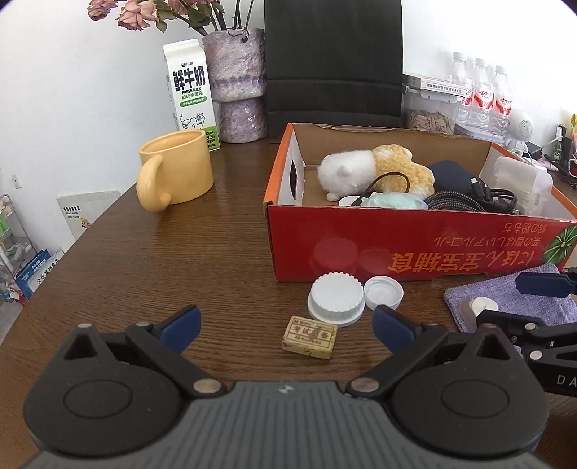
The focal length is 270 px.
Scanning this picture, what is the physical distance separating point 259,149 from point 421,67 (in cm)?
41.7

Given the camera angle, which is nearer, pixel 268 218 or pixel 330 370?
pixel 330 370

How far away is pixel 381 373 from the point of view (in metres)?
0.06

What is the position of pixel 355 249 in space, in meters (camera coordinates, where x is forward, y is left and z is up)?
(0.183, -0.047, -0.006)

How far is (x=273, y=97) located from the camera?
462 mm

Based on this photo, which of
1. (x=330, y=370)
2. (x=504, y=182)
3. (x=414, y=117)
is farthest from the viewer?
(x=414, y=117)

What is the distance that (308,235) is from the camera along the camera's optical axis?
0.584ft

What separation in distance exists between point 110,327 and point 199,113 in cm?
41.0

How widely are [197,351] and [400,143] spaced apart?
356 millimetres

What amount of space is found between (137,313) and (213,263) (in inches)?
3.22

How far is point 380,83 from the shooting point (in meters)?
0.41

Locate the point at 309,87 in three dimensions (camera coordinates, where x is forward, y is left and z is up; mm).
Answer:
(442, -42, 285)

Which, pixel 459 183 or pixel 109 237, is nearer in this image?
pixel 459 183

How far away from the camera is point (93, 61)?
1.650ft

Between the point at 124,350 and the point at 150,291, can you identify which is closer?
the point at 124,350

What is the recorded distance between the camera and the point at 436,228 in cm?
16.5

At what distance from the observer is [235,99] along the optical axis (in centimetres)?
45.7

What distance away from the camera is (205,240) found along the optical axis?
10.44 inches

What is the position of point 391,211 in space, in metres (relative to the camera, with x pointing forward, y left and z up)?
(0.160, -0.066, 0.018)

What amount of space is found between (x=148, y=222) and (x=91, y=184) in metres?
0.73

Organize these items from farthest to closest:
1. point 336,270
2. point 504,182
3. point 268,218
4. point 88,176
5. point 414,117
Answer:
point 88,176
point 414,117
point 504,182
point 336,270
point 268,218

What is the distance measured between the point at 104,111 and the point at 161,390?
869 millimetres

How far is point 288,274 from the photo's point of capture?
0.20 m
